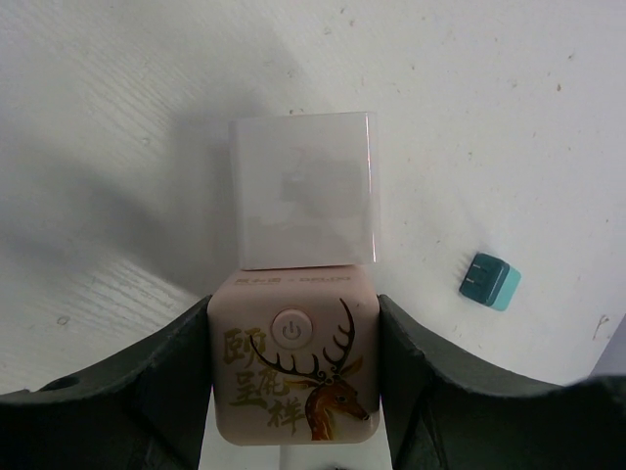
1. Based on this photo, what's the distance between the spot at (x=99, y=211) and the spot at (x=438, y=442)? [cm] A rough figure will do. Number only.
15
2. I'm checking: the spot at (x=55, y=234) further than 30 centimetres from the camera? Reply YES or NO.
NO.
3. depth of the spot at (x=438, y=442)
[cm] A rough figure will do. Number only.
7
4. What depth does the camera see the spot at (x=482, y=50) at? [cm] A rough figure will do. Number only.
26
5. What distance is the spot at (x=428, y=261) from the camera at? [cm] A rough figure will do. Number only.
30
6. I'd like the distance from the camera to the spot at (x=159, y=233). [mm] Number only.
176
